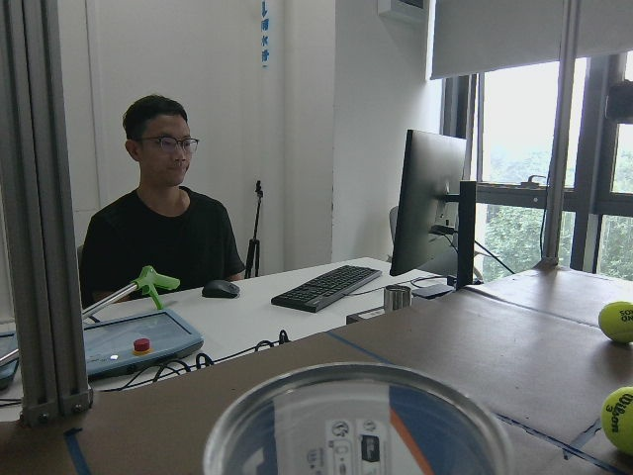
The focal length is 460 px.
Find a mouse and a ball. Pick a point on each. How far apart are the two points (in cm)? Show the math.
Mouse: at (216, 289), depth ≈ 129.0 cm
Ball: at (616, 416), depth ≈ 45.1 cm
Gap across the image ≈ 58.0 cm
Depth gap = 129.0 - 45.1 = 83.9 cm
Distance = √(gap across the image² + depth gap²) = √(58.0² + 83.9²) = 102.0 cm
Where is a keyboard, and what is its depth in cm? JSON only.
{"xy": [313, 296], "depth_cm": 124.9}
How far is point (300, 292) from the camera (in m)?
1.27
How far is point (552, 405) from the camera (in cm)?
55.6
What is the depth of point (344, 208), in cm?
248.5
